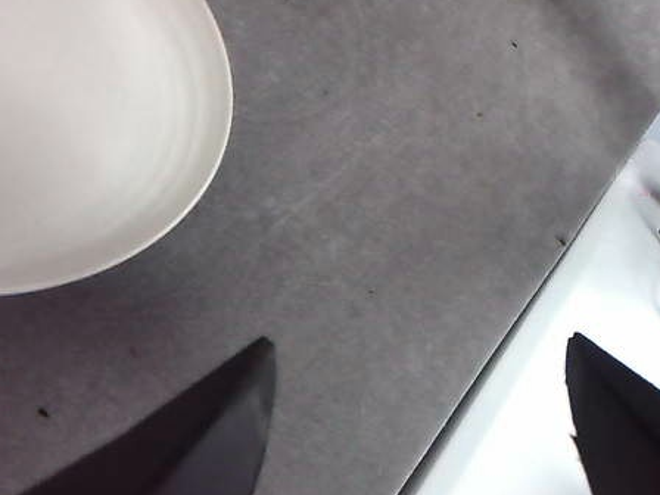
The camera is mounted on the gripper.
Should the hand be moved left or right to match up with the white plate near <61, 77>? For the white plate near <61, 77>, it's left.
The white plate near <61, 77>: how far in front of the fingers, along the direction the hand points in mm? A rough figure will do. 209mm ahead.
